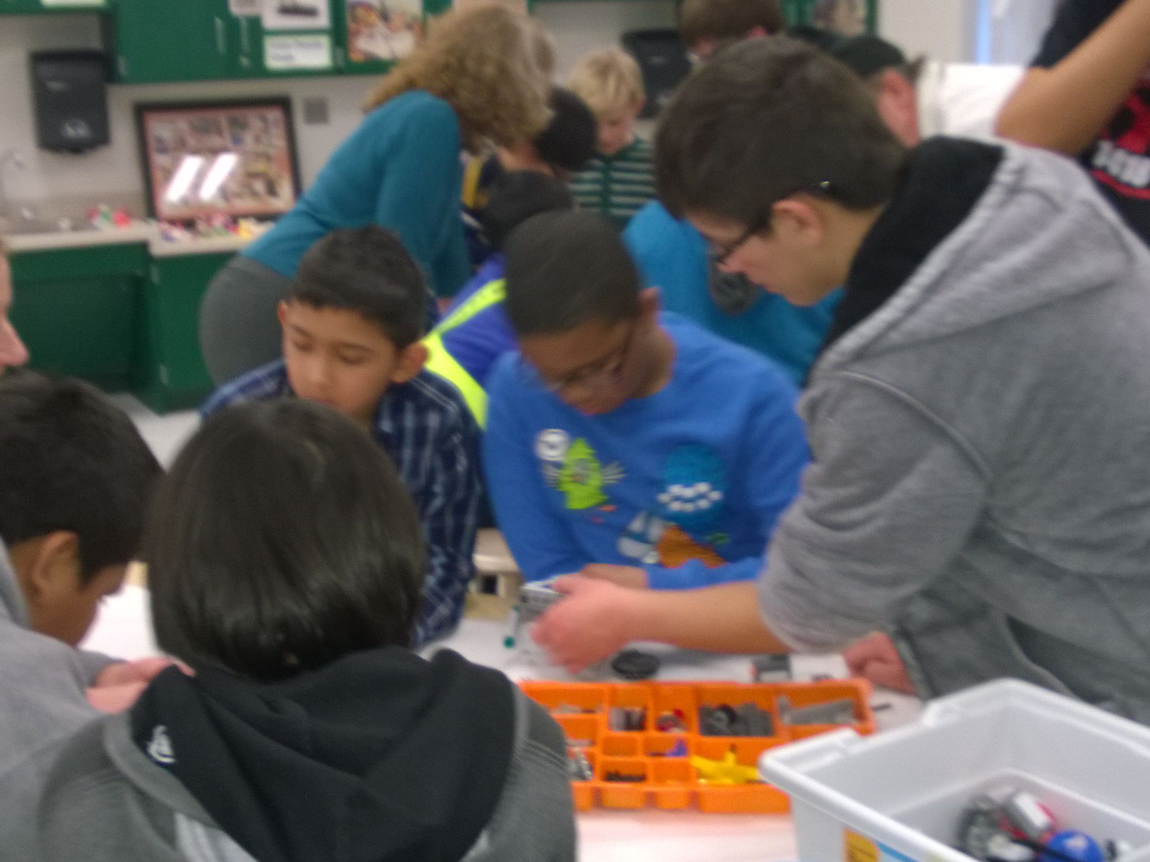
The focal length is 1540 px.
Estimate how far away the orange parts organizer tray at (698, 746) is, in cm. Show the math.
Endpoints: (524, 693), (871, 691)
Real size: about 36.2 cm
Size in pixels = sqrt((871 - 524)^2 + (693 - 691)^2) = 347 px
Distance = focal length * real size / size in pixels = 1540 * 36.2 / 347 = 160.7 cm
